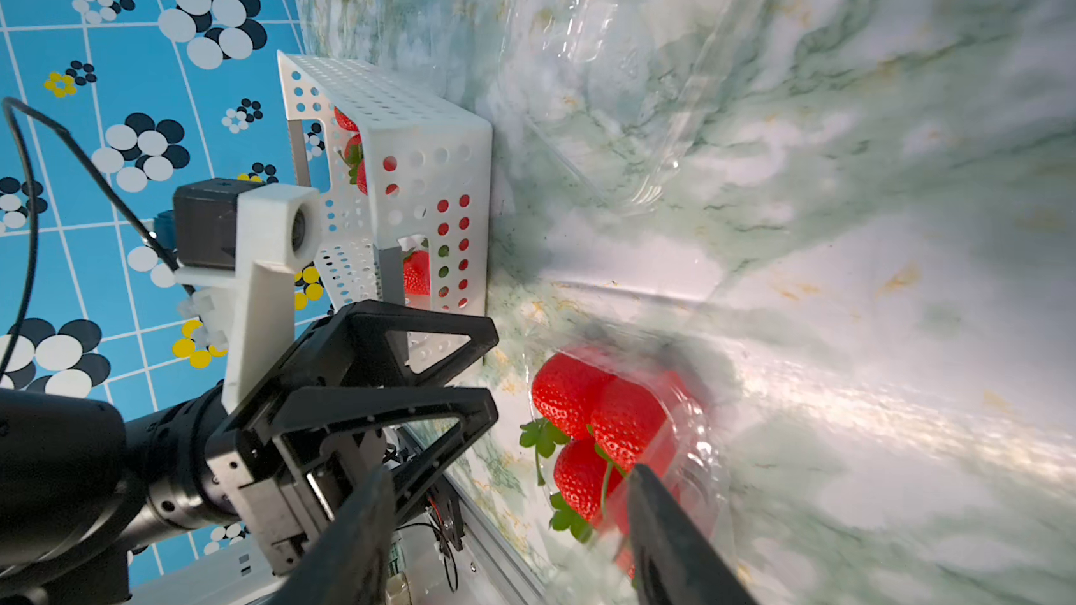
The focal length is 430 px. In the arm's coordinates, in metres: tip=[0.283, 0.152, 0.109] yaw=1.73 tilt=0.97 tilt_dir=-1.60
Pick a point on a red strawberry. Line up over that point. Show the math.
Red strawberry: pixel (570, 385)
Going straight down, the gripper lands at: (735, 350)
Offset right in the picture ≈ -0.057 m
Offset up in the picture ≈ -0.037 m
Picture right, in the arm's axes = (cos(yaw), sin(yaw)) = (cos(1.73), sin(1.73)) = (-0.159, 0.987)
Picture up, in the arm's axes = (-sin(yaw), cos(yaw)) = (-0.987, -0.159)
Move = offset right · picture right + offset up · picture up = -0.057 · (-0.159, 0.987) + (-0.037) · (-0.987, -0.159) = (0.046, -0.050) m
Target = tip + move = (0.283, 0.152) + (0.046, -0.050) = (0.329, 0.102) m
Length of the move = √(0.046² + (-0.050)²) = 0.068 m
Lined up already (within 0.02 m)? 0.068 ≥ 0.02, so no
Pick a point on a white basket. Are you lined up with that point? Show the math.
White basket: pixel (425, 140)
Going straight down, the gripper lands at: (735, 350)
Offset right in the picture ≈ -0.142 m
Offset up in the picture ≈ 0.059 m
Picture right, in the arm's axes = (cos(yaw), sin(yaw)) = (cos(1.73), sin(1.73)) = (-0.159, 0.987)
Picture up, in the arm's axes = (-sin(yaw), cos(yaw)) = (-0.987, -0.159)
Move = offset right · picture right + offset up · picture up = -0.142 · (-0.159, 0.987) + 0.059 · (-0.987, -0.159) = (-0.036, -0.150) m
Target = tip + move = (0.283, 0.152) + (-0.036, -0.150) = (0.247, 0.002) m
Length of the move = √((-0.036)² + (-0.150)²) = 0.154 m
Lined up (within 0.02 m)? 0.154 ≥ 0.02, so no
